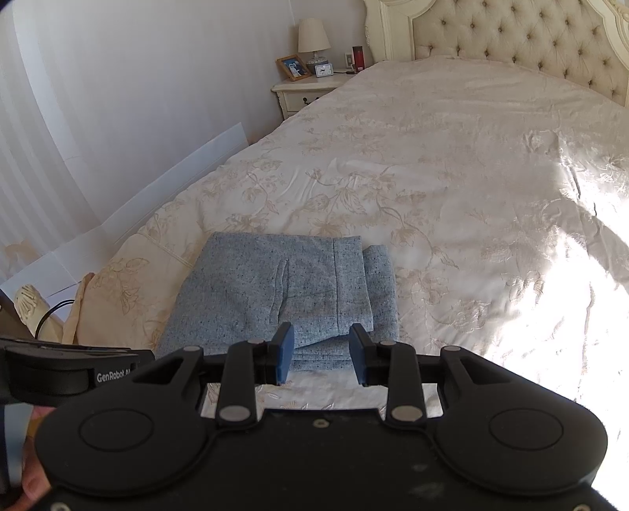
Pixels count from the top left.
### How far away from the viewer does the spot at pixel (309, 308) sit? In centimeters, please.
Around 43.2 cm.

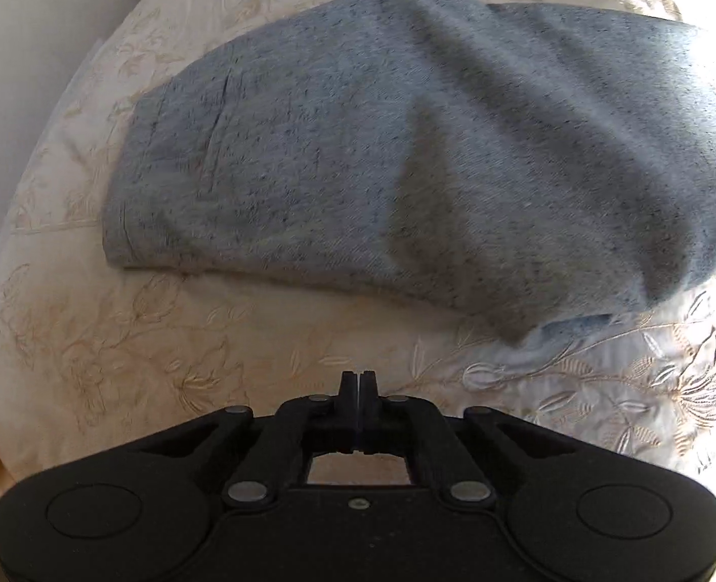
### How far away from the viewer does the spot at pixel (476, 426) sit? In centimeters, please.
Around 8.8 cm.

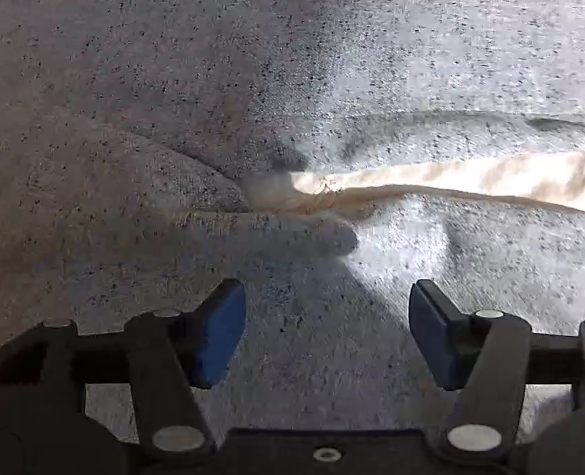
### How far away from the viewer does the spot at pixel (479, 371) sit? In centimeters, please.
Around 7.9 cm.

